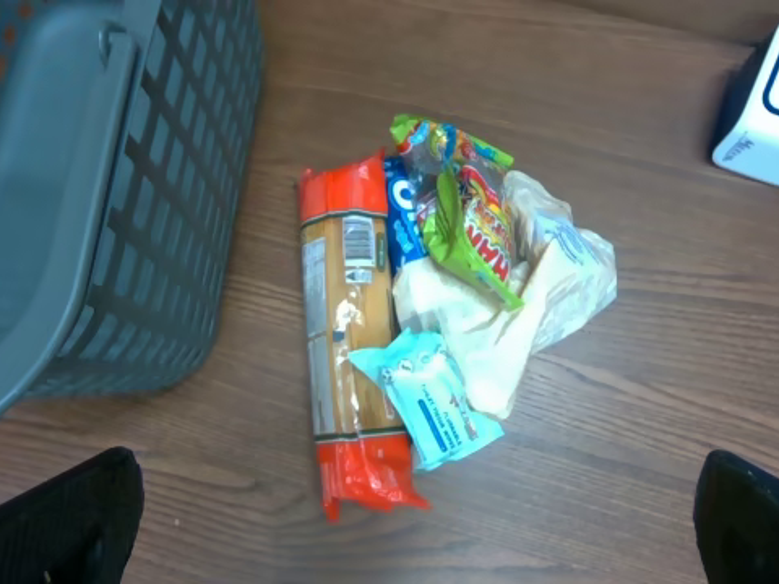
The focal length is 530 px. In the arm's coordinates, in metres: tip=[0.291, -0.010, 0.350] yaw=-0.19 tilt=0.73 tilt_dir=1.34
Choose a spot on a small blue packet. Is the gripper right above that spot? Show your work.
Small blue packet: pixel (413, 367)
Spot straight below the gripper: (391, 447)
Offset right in the image ≈ 0.014 m
Offset up in the image ≈ 0.058 m
Image right, in the arm's axes = (cos(yaw), sin(yaw)) = (cos(-0.19), sin(-0.19)) = (0.982, -0.189)
Image up, in the arm's axes = (-sin(yaw), cos(yaw)) = (0.189, 0.982)
Move = offset right × image right + offset up × image up = 0.014 × (0.982, -0.189) + 0.058 × (0.189, 0.982) = (0.025, 0.054) m
Target = tip + move = (0.291, -0.010) + (0.025, 0.054) = (0.316, 0.044) m
Distance to move = √(0.025² + 0.054²) = 0.060 m
Lined up (within 0.02 m)? 0.060 ≥ 0.02, so no
